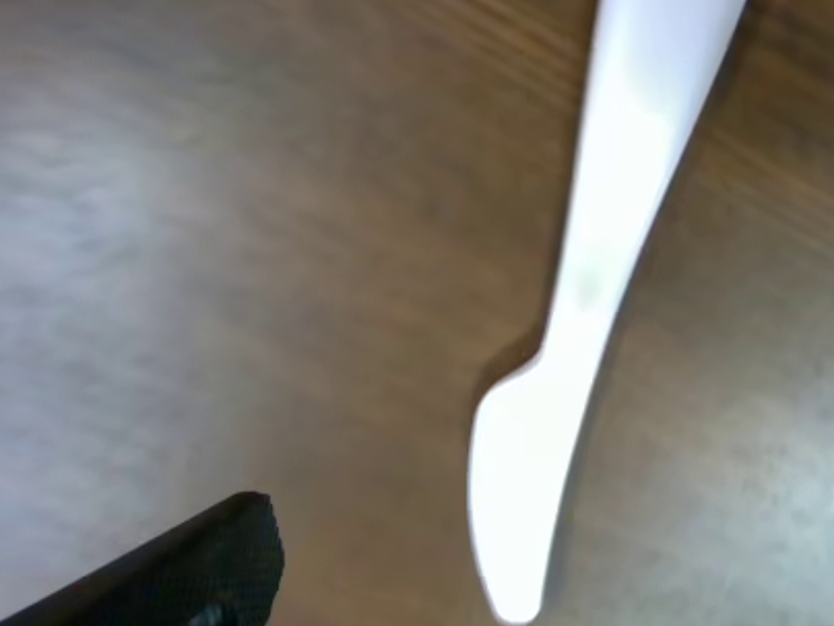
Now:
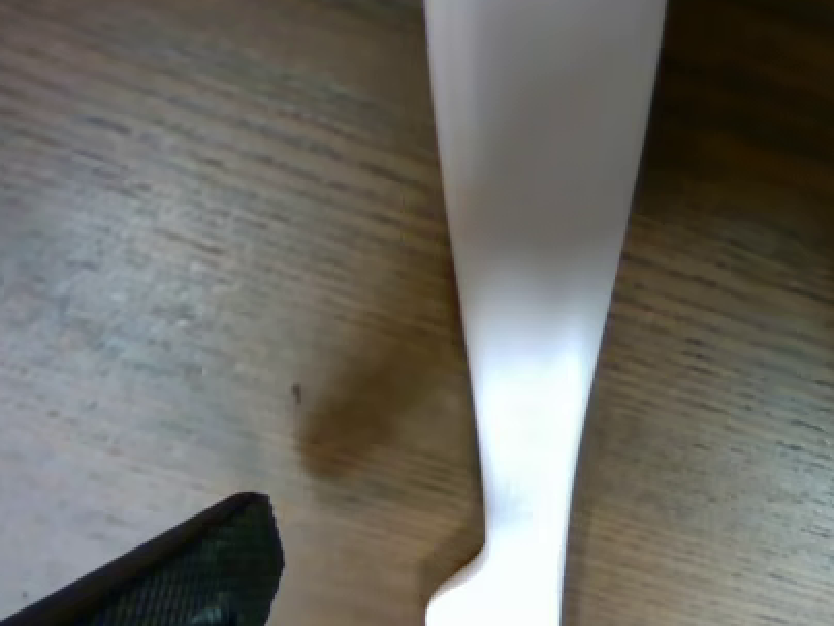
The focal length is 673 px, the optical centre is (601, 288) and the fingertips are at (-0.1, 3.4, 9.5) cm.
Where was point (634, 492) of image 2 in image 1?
[661, 319]
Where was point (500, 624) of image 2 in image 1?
[534, 425]
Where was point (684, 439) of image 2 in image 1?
[711, 282]
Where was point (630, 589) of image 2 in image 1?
[639, 404]
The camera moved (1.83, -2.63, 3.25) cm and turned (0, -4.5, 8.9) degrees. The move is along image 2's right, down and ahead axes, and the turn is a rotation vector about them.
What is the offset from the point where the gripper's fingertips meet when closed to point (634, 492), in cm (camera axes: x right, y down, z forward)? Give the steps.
In image 1: (661, 319)
Lens distortion: small
Corrected for the turn = (661, 319) rotated by (0, 4.5, -8.9) degrees = (719, 305)
Parallax in y = 305 - 492 = -187 px
Pixels from centre = 305 - 288 = 17 px
Depth = (focal length * move down - pixels from centre * move ahead) / parallax = (673 * (-2.63) - 17 * 3.25) / (-187) = (-1769.99 - 55.25) / (-187) = -1825.24 / (-187) = 9.8 cm
Right of the camera = (x - centre x) * depth / focal length = (634 - 601) * 9.8 / 673 = 0.5 cm
Down from the camera = (y - centre y) * depth / focal length = (492 - 288) * 9.8 / 673 = 3.0 cm
From the fingertips = (right, down, depth) - fingertips = (0.5, 3.0, 9.8) - (-0.1, 3.4, 9.5) = (0.6, -0.4, 0.3) cm
Would the fingertips close on that exact spot? yes
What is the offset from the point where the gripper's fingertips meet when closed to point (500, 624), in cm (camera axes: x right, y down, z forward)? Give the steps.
In image 1: (534, 425)
Lens distortion: small
Corrected for the turn = (534, 425) rotated by (0, 4.5, -8.9) degrees = (609, 429)
Parallax in y = 429 - 624 = -195 px
Pixels from centre = 429 - 288 = 141 px
Depth = (focal length * move down - pixels from centre * move ahead) / parallax = (673 * (-2.63) - 141 * 3.25) / (-195) = (-1769.99 - 458.25) / (-195) = -2228.24 / (-195) = 11.4 cm
Right of the camera = (x - centre x) * depth / focal length = (500 - 601) * 11.4 / 673 = -1.7 cm
Down from the camera = (y - centre y) * depth / focal length = (624 - 288) * 11.4 / 673 = 5.7 cm
From the fingertips = (right, down, depth) - fingertips = (-1.7, 5.7, 11.4) - (-0.1, 3.4, 9.5) = (-1.6, 2.3, 1.9) cm
Would the fingertips close on that exact spot? no
